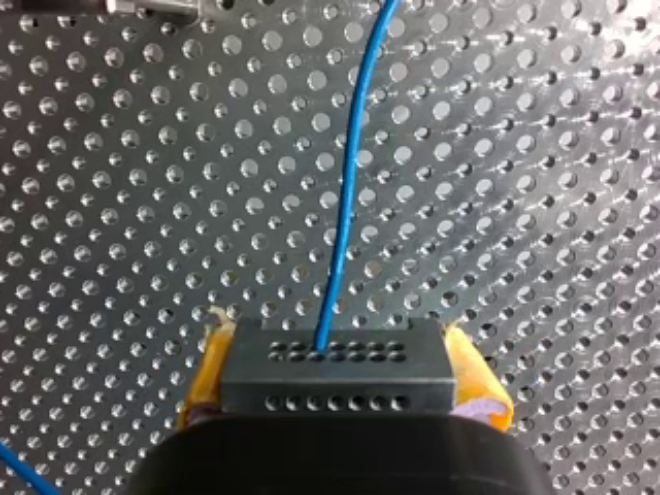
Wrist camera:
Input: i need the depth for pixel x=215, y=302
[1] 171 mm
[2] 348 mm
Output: 2
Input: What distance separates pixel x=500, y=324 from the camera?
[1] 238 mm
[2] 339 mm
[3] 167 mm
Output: 2
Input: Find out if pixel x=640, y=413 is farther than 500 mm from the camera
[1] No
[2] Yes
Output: 1
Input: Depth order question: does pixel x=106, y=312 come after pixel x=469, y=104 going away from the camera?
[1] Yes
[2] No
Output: 1
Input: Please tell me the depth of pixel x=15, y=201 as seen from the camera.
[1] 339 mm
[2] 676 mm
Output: 1
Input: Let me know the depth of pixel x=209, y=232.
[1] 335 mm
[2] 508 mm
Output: 1
